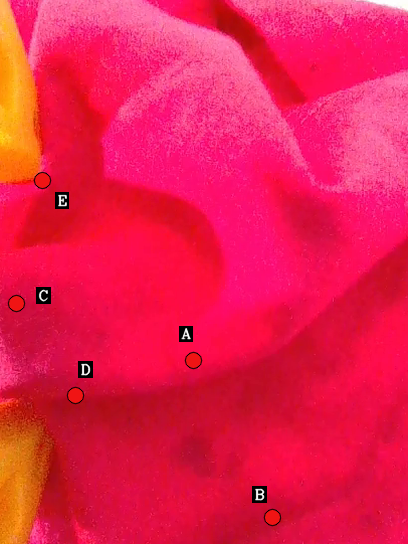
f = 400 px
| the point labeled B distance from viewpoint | 7.3 centimetres |
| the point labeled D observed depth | 7.6 centimetres |
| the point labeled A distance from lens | 7.3 centimetres |
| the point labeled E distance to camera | 8.1 centimetres |
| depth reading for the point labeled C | 7.5 centimetres |
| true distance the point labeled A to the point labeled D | 2.5 centimetres |
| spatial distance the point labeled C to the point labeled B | 6.4 centimetres |
